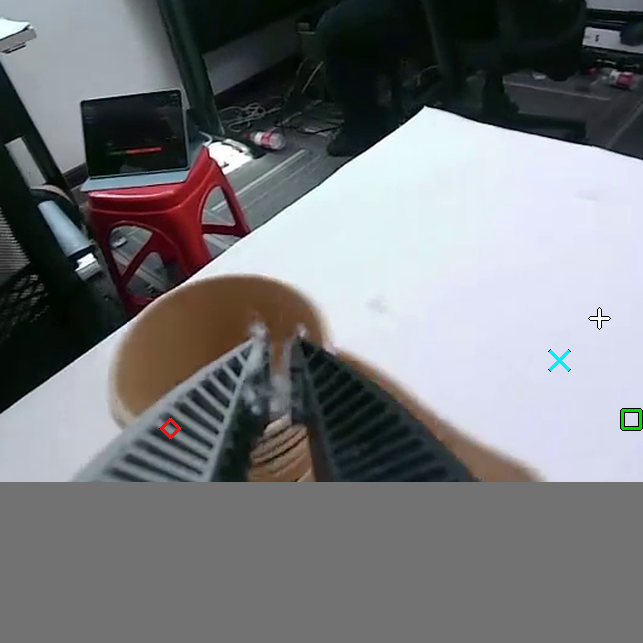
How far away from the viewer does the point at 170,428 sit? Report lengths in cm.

9.1

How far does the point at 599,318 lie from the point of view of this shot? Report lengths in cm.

37.1

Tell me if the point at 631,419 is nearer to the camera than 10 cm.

nope

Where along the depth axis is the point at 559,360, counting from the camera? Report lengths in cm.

35.1

